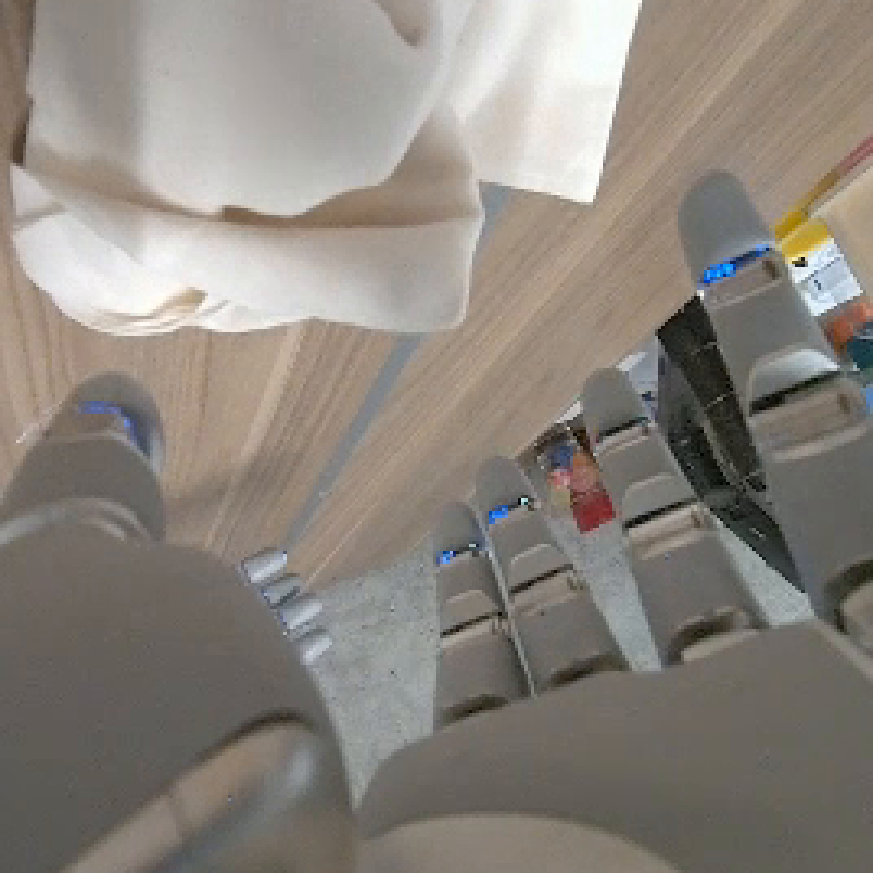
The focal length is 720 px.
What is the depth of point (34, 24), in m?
0.179
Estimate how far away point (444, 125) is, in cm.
19.5
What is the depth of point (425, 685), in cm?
101.2
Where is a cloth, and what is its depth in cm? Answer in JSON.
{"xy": [324, 99], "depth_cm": 15.9}
